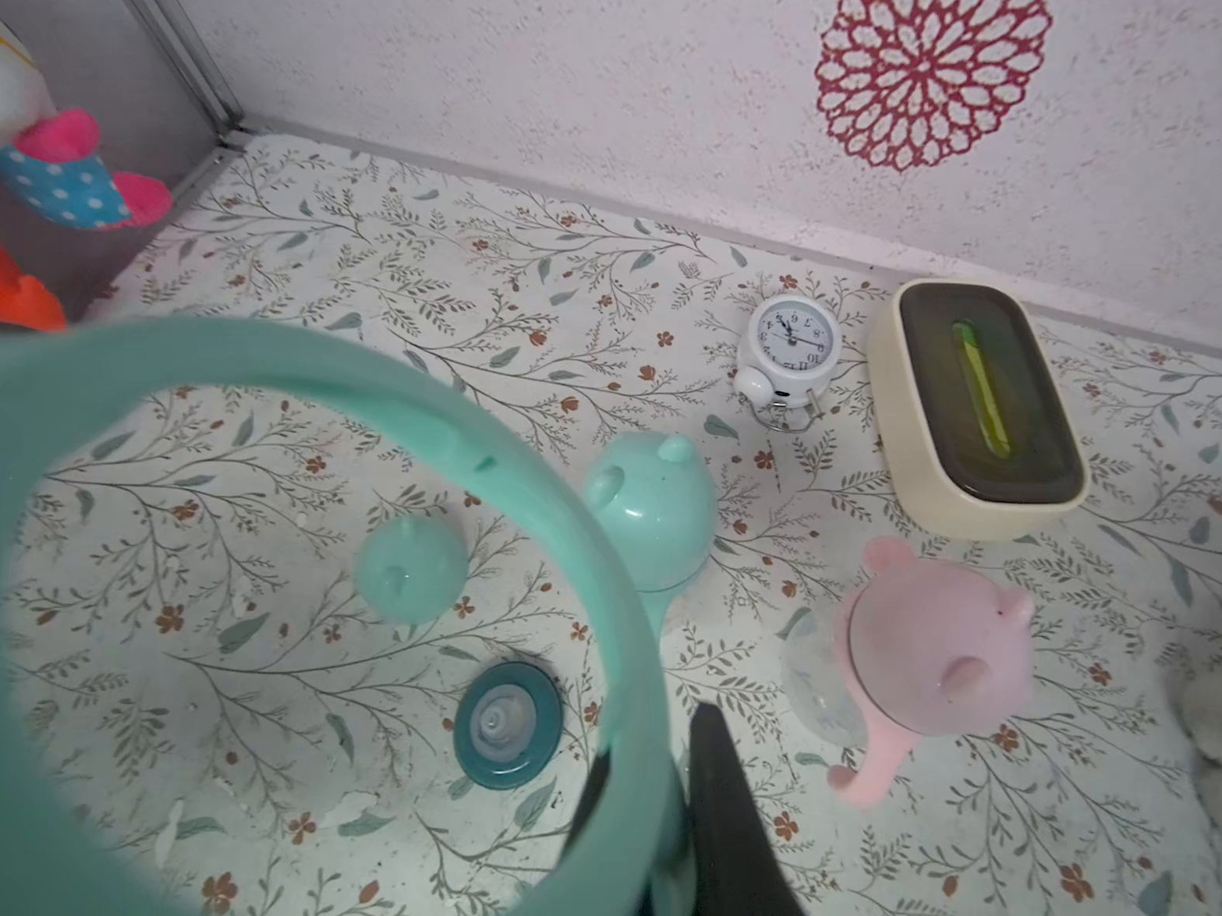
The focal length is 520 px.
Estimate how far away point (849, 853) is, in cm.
32.6
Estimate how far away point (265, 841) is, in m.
0.31
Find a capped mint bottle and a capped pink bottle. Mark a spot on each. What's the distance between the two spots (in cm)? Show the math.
Capped mint bottle: pixel (648, 515), depth ≈ 22.9 cm
Capped pink bottle: pixel (936, 636), depth ≈ 21.2 cm
Offset in the image plane ≈ 12.5 cm
Depth offset = 22.9 - 21.2 = 1.7 cm
Distance = sqrt(offset in the image plane^2 + depth offset^2) = sqrt(12.5^2 + 1.7^2) = 12.6 cm
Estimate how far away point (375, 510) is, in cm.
40.7
